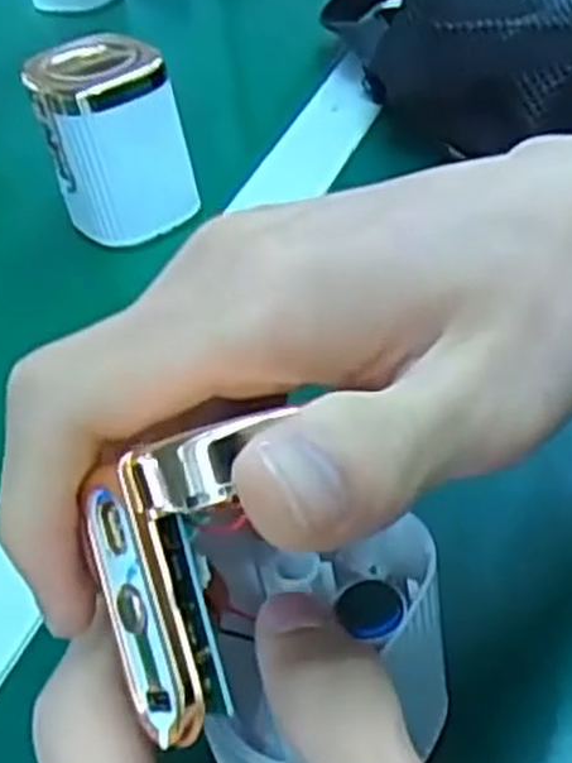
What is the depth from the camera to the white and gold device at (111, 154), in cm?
43.5
